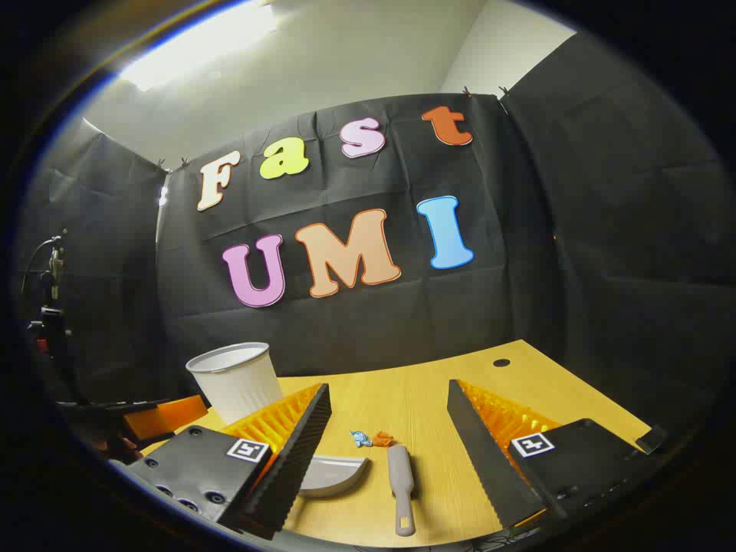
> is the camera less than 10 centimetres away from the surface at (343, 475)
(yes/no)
no
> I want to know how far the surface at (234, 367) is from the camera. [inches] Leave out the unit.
14.5
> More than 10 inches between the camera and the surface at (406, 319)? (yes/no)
yes
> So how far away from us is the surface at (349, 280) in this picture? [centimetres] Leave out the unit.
81.9
